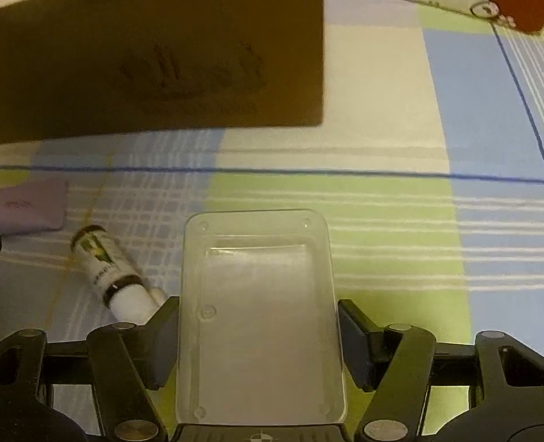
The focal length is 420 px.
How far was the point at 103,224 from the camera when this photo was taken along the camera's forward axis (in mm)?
243

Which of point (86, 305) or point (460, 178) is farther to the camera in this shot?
point (460, 178)

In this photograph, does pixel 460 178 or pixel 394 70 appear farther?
pixel 394 70

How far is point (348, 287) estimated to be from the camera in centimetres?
20.9

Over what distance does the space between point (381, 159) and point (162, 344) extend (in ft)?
0.626

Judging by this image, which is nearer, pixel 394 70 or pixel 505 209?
pixel 505 209

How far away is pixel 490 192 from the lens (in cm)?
23.3

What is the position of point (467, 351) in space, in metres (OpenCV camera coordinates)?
(0.044, 0.030, 0.086)

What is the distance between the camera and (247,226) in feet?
0.447

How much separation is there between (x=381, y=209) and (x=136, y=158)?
6.29 inches

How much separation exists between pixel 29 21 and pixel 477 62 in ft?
1.081

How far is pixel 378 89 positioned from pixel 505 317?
18.0cm

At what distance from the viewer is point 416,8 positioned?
0.354 meters

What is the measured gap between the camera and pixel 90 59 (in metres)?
0.225

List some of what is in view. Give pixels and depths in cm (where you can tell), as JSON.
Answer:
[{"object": "plaid cloth", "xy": [461, 211], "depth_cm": 22.9}, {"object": "clear plastic case", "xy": [262, 313]}]

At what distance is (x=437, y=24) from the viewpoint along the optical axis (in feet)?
1.104

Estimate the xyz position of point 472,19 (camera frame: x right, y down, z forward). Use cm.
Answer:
(19.3, -19.1, 34.1)

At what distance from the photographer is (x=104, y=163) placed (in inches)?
10.64
